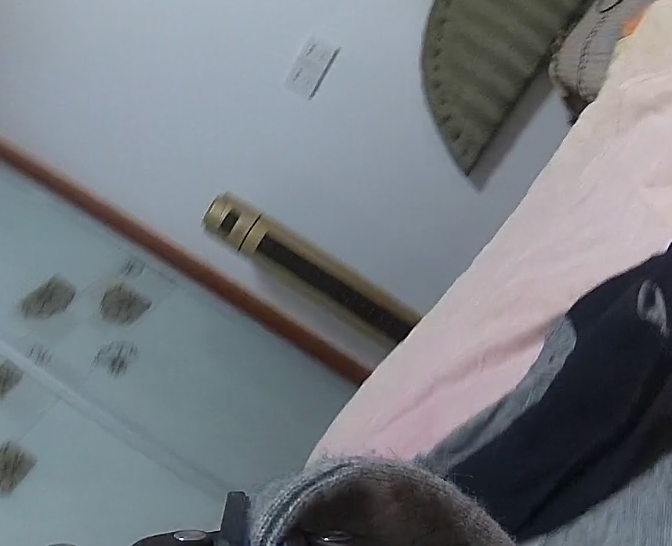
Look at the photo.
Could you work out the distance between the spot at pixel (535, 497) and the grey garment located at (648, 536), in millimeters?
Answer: Somewhere around 100 mm.
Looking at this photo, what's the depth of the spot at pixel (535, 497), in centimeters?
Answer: Roughly 31.7 cm.
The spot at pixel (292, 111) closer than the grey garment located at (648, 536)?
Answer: Nope.
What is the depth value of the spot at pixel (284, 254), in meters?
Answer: That's 1.578 m.
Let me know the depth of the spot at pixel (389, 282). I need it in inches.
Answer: Roughly 69.4 in from the viewpoint.
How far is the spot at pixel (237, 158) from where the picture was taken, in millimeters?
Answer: Its depth is about 1735 mm.
